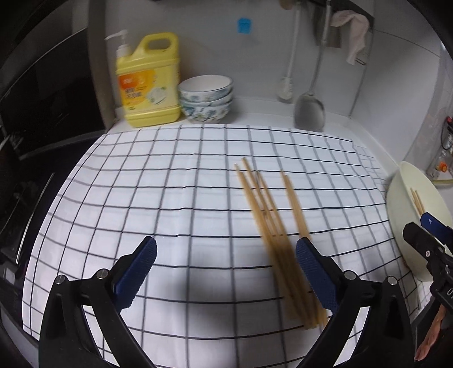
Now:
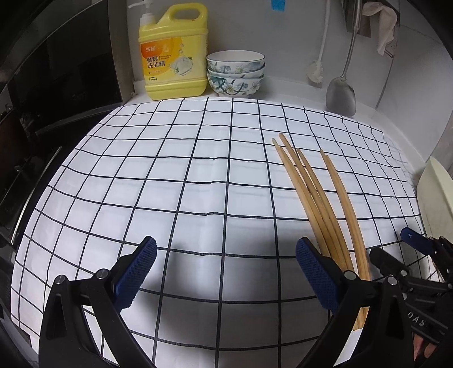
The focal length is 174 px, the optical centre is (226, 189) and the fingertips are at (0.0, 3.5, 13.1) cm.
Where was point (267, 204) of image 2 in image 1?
[225, 225]
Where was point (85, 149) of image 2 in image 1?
[76, 179]
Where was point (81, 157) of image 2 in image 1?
[74, 187]
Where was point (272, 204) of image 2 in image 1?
[229, 225]
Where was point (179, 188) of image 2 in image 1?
[155, 214]
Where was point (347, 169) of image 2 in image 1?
[307, 186]
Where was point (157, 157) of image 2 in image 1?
[137, 187]
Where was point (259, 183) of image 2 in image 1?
[220, 207]
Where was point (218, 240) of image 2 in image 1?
[185, 256]
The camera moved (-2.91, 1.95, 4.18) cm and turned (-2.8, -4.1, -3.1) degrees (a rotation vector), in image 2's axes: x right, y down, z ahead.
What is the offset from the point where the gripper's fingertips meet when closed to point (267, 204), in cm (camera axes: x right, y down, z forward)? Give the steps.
Same point in image 1: (225, 225)
Lens distortion: small
Corrected for the turn = (225, 225) rotated by (2.8, 4.1, 3.1) degrees = (236, 217)
Disparity in x = 236 − 267 = -31 px
Pixels from centre = 236 − 226 = 10 px
Depth = (focal length × move right − pixels from centre × move ahead) / disparity = (174 × (-2.91) − 10 × 4.18) / (-31) = (-506.34 − 41.8) / (-31) = -548.14 / (-31) = 17.7 cm
Right of the camera = (x − centre x) × depth / focal length = (267 − 226) × 17.7 / 174 = 4.2 cm
Down from the camera = (y − centre y) × depth / focal length = (204 − 189) × 17.7 / 174 = 1.5 cm
From the fingertips = (right, down, depth) − fingertips = (4.2, 1.5, 17.7) − (0.0, 3.5, 13.1) = (4.2, -2.0, 4.6) cm
If I closed now, would that point be between the fingertips? no
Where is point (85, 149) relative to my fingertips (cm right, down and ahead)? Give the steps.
Same point in image 1: (76, 179)
Lens distortion: too large to triangulate
Depth ≈ 20.3 cm
Right of the camera ≈ -22.4 cm
Down from the camera ≈ -6.2 cm
From the fingertips = (right, down, depth) − fingertips = (-22.4, -6.2, 20.3) − (0.0, 3.5, 13.1) = (-22.4, -9.7, 7.2) cm
If I closed now, would that point be between the fingertips? no
